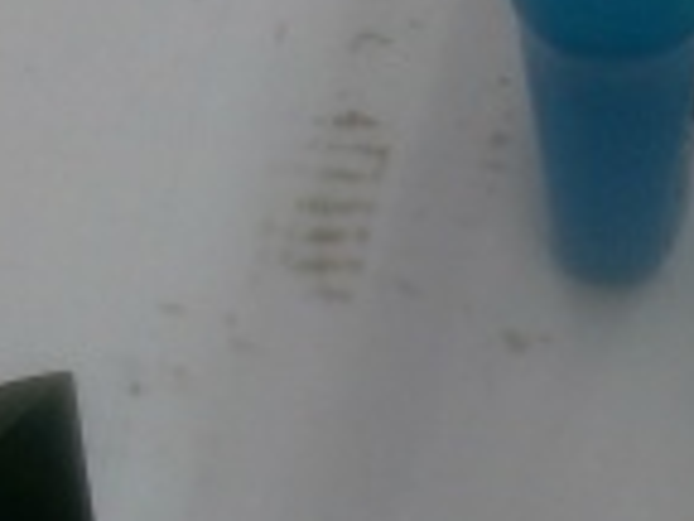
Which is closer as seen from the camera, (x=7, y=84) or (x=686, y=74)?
(x=686, y=74)

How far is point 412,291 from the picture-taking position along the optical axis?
1.222 ft

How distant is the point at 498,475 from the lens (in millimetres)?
345

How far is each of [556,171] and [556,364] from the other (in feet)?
0.29

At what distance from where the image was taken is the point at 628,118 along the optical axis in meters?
0.24

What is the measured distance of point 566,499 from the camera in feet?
1.11

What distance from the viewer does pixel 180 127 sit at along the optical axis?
1.358 feet

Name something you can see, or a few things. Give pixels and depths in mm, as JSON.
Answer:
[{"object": "bottle", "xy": [614, 21], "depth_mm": 211}]

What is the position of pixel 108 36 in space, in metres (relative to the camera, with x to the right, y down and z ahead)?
(-0.091, -0.086, 0.434)

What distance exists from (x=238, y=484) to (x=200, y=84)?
0.15 metres

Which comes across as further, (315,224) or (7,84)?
(7,84)

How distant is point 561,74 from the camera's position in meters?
0.23

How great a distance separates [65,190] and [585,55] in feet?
0.83

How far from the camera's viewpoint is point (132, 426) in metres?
0.38

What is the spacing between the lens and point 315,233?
1.272ft

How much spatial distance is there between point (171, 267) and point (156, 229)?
0.02 m

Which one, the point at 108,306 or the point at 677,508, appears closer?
the point at 677,508

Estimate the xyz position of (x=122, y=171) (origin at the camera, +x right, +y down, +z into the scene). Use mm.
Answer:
(-83, -32, 414)
